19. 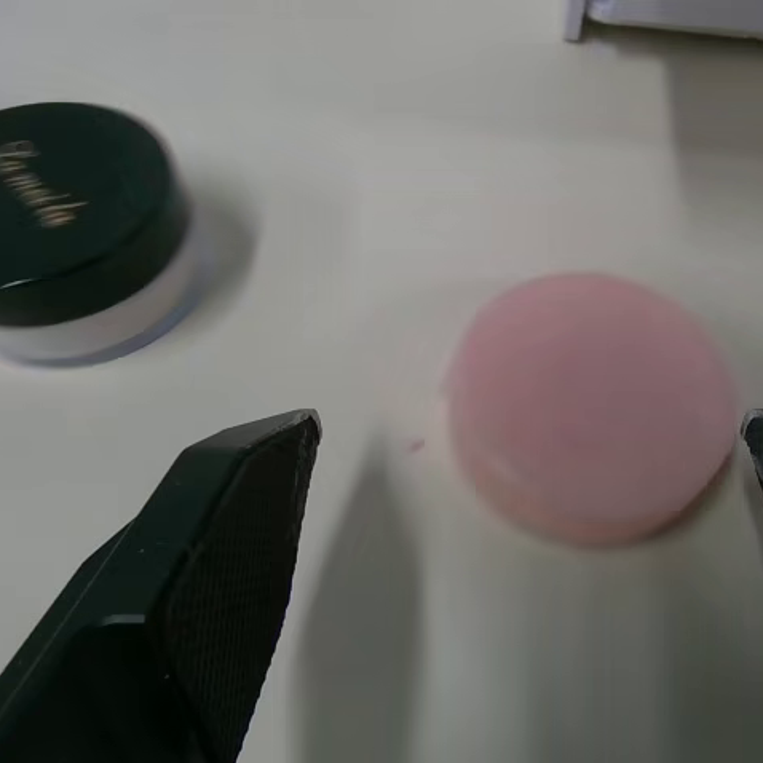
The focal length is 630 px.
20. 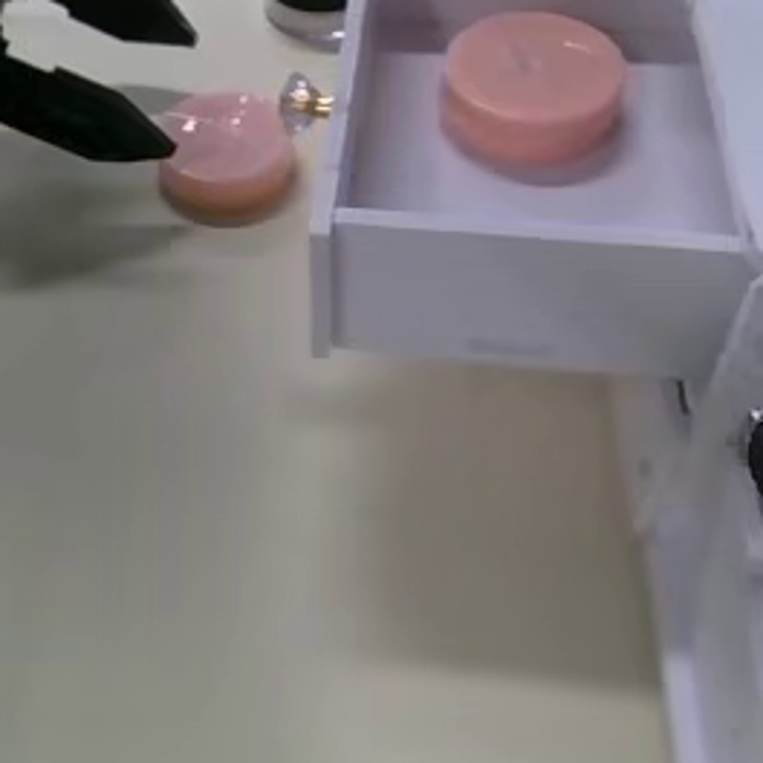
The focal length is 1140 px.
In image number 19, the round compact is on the left.
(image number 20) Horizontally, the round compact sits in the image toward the right.
